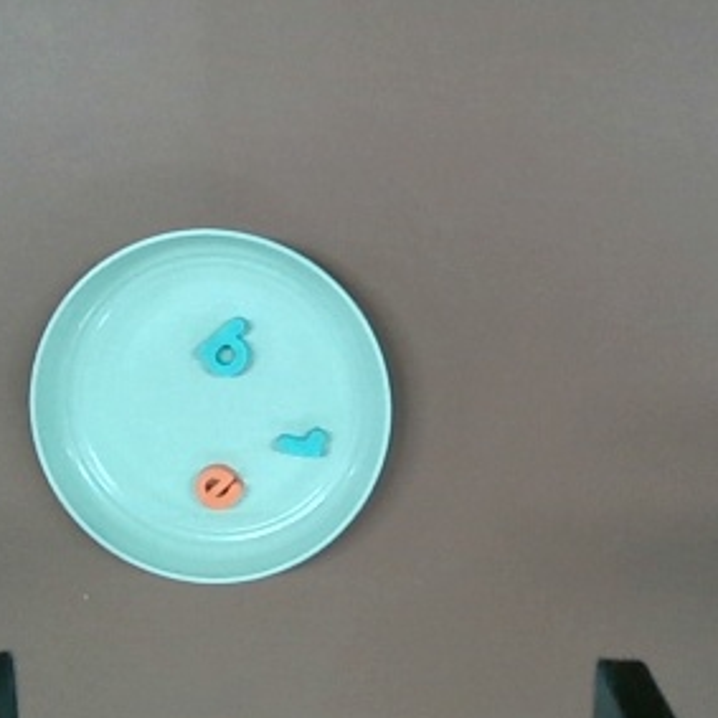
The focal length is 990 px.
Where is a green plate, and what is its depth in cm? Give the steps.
Position in the image: (206, 351)
Edges: (31, 407), (391, 407)
Apparent size = 391 − 31 = 360 px
Physical size ≈ 19.9 cm
Distance from the camera = focal length × physical size / apparent size = 990 × 19.9 / 360 = 54.7 cm
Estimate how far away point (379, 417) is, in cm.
54.2
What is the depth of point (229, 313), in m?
0.55
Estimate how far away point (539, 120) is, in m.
0.54
